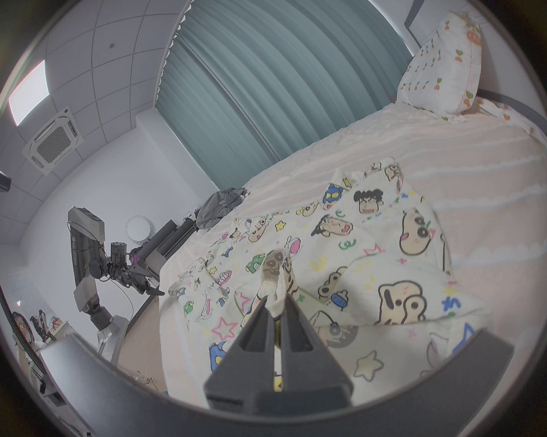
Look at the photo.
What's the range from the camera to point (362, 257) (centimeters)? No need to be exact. 13
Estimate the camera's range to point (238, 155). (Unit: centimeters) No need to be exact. 199
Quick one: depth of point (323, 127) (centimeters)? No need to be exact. 123
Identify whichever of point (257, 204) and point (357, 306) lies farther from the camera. point (257, 204)
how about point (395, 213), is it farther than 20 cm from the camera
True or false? false
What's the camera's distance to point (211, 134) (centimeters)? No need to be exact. 194
